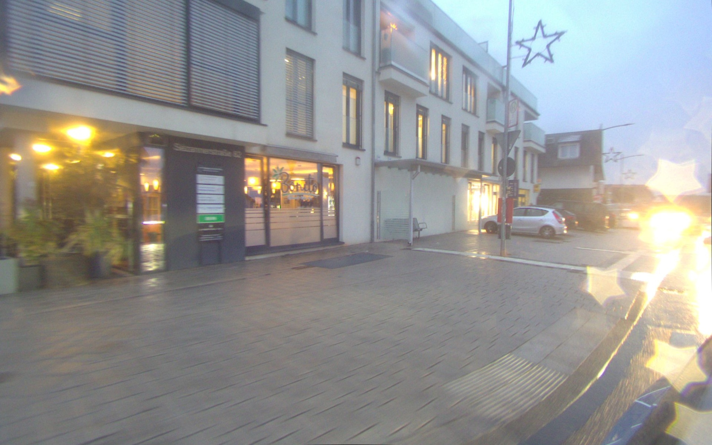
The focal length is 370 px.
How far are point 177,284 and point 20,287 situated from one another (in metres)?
2.66

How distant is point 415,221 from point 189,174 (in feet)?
34.1

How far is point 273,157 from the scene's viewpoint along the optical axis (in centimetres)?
1105

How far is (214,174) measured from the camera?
29.2 ft

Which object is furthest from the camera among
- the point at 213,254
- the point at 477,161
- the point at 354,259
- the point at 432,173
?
the point at 477,161

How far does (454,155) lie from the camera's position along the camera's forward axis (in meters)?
19.4

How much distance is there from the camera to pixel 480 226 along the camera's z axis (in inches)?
737

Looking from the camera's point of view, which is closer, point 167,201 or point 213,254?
point 167,201

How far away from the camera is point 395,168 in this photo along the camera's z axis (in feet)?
49.5

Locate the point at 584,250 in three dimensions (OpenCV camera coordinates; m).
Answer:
(7.87, 1.05, 12.40)

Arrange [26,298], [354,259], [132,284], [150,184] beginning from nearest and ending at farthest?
[26,298], [132,284], [150,184], [354,259]

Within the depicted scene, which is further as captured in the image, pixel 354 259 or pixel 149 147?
pixel 354 259

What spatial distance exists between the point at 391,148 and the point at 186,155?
8801 millimetres

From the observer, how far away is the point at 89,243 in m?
6.54

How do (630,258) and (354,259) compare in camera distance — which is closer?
(354,259)

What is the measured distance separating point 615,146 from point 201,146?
1291 inches

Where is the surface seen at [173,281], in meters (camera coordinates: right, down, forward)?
(-3.85, 1.32, 7.99)

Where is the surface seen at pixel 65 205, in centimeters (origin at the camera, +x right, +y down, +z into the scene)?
(-620, -26, 799)

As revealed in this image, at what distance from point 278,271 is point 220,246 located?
1.93 m

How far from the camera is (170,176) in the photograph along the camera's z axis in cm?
813

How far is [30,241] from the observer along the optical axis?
20.7 feet

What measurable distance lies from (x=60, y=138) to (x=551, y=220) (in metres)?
18.9

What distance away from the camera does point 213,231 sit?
895cm
